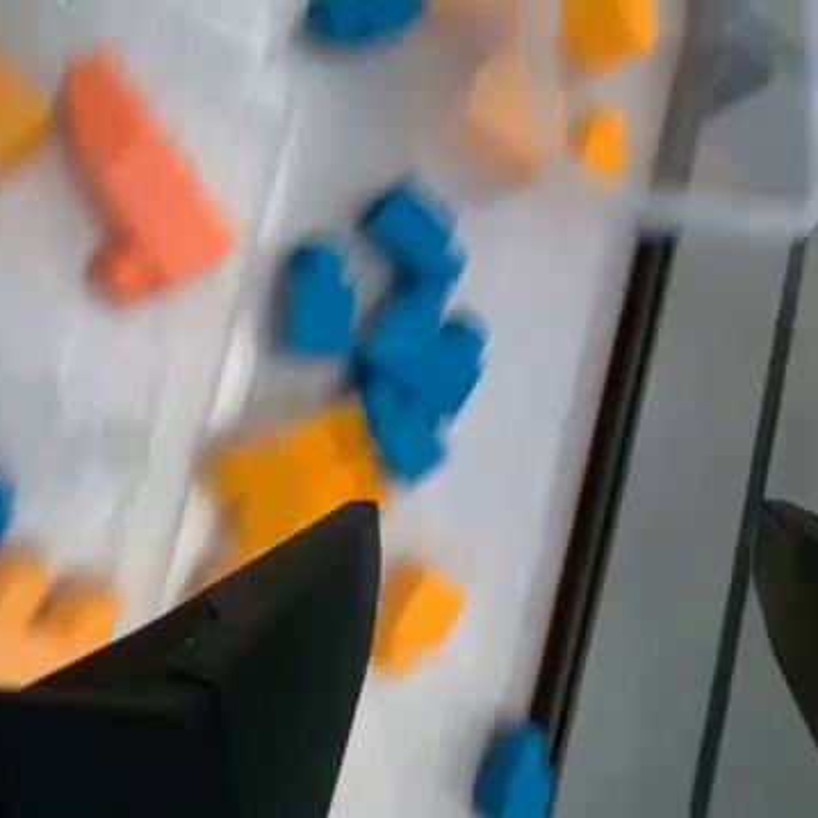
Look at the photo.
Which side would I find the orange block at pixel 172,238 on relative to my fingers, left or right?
left

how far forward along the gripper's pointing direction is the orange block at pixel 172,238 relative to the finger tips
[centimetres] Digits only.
23.3

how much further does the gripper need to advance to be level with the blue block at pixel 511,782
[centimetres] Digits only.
22.7

